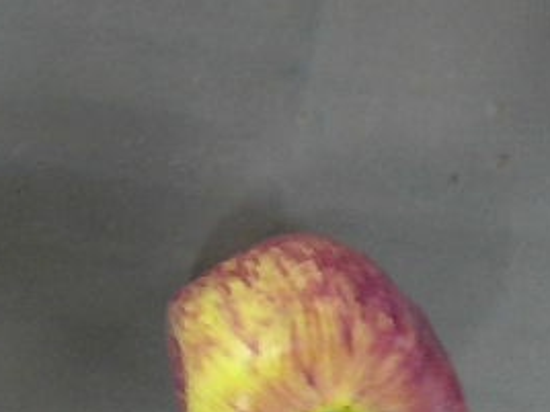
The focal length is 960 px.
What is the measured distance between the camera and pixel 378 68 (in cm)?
25.2

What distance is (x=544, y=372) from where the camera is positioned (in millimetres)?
279

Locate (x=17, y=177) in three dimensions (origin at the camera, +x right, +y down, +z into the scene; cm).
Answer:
(-6.8, -0.8, 24.6)

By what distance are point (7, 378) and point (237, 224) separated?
0.076 meters

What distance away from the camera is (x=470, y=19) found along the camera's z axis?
25.3 cm

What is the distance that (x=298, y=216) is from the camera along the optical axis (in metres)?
0.259

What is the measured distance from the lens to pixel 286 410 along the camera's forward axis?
20.3cm

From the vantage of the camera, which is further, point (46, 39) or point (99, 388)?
point (99, 388)

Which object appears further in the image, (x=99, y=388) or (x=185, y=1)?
(x=99, y=388)

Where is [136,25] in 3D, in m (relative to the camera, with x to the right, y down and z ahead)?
(-0.035, -0.046, 0.241)

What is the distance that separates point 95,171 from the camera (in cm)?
24.8

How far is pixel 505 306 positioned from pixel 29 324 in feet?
0.427

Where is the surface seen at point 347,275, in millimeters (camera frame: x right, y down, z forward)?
(15, 14, 200)

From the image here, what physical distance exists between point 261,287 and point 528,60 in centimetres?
10.6

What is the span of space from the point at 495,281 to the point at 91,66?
124 mm

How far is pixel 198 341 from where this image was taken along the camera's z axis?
0.208 m

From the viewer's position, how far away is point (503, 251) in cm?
26.9

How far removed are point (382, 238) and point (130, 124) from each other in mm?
74

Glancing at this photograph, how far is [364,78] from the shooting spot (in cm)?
25.2

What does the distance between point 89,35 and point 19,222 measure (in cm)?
5.3
